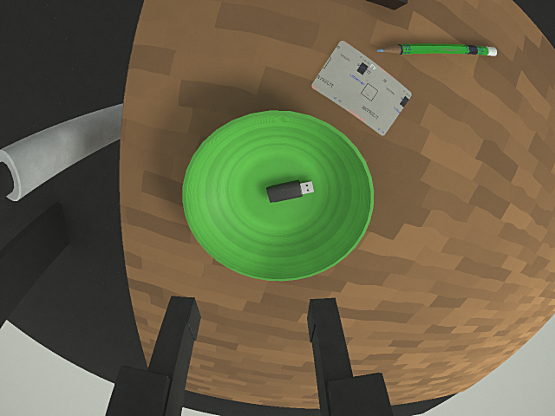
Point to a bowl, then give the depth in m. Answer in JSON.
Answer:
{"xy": [284, 226], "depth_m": 0.277}

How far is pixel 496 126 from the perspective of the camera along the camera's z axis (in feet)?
0.686

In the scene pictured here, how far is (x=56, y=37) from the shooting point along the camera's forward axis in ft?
2.311

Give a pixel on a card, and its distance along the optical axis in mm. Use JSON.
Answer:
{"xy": [362, 87], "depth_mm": 206}

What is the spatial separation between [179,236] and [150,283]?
0.118m

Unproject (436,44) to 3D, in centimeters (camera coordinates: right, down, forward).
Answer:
(15.0, -15.5, 17.2)

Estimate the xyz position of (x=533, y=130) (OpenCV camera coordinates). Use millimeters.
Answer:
(343, -104, 203)

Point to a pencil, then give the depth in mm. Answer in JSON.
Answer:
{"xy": [440, 48], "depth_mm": 171}

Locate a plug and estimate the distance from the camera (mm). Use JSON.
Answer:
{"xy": [289, 190], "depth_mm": 245}

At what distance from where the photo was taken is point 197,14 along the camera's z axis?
0.174 m

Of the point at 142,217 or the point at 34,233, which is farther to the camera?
the point at 34,233

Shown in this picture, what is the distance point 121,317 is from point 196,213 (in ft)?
6.867

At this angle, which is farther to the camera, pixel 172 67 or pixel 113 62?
pixel 113 62

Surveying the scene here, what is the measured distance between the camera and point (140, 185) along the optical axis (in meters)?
0.261

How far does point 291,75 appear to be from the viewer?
0.204 metres

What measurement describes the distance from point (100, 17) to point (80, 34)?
13.7 centimetres

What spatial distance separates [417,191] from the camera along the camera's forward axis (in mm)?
256

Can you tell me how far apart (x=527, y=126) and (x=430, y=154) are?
0.171m

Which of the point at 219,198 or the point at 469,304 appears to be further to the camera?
the point at 469,304

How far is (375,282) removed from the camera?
32.4 centimetres

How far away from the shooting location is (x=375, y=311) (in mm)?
358
